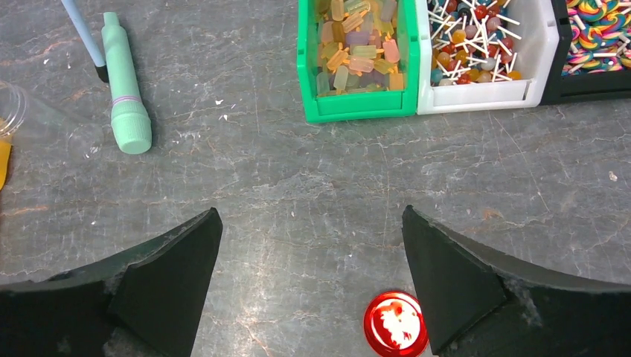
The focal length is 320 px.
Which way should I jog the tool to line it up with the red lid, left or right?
Right.
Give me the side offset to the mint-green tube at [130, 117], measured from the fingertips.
Left: 22.5 centimeters.
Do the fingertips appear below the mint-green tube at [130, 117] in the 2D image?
Yes.
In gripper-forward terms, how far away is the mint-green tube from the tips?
Around 22.8 centimeters.
